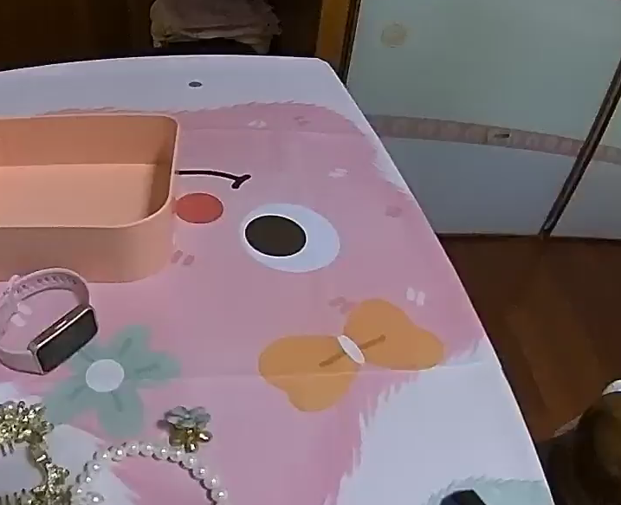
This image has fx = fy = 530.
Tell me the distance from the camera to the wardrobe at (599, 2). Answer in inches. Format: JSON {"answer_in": 39.3}
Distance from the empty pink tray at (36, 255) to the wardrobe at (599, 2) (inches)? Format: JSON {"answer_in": 49.5}
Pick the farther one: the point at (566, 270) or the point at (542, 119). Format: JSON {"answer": "point at (566, 270)"}
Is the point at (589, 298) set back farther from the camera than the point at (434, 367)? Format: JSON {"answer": true}
